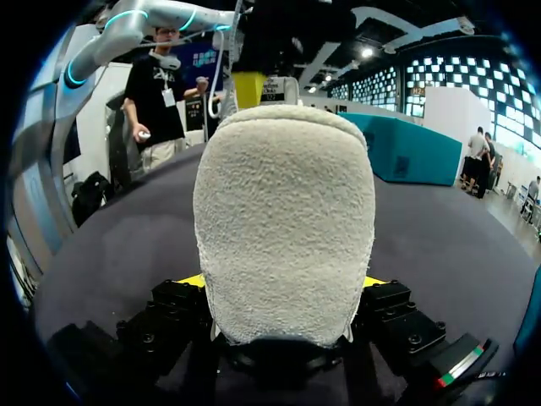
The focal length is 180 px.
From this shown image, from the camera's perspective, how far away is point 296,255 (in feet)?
0.17

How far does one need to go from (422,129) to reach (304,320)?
1.415 ft

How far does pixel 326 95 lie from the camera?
5649 millimetres

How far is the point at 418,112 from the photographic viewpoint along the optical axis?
13.016 feet

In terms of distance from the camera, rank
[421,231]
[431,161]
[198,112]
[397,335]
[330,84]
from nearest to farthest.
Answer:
1. [397,335]
2. [421,231]
3. [431,161]
4. [198,112]
5. [330,84]

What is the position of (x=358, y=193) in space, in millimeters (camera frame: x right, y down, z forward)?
(24, -5, 52)

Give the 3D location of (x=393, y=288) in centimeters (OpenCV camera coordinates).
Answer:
(5.3, 3.8, 6.7)

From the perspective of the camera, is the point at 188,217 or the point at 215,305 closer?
the point at 215,305

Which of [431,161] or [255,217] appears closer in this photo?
[255,217]

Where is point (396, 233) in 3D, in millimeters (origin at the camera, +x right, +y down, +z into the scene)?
(143, 31, 189)

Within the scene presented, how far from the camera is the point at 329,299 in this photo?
0.05m

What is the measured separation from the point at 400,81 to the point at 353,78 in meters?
1.94

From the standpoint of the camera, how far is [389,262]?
14.9 centimetres

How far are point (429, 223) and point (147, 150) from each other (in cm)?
123.2

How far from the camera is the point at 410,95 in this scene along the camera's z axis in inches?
155.52

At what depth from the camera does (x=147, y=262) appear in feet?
0.46

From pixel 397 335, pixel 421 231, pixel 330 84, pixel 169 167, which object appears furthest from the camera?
pixel 330 84

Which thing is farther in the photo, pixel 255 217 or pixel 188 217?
pixel 188 217

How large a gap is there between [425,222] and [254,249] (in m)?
0.27

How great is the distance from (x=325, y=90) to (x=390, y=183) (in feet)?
22.98

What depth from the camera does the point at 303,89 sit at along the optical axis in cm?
562.0

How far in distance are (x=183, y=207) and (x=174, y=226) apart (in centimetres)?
4.9

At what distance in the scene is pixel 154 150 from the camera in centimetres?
81.2
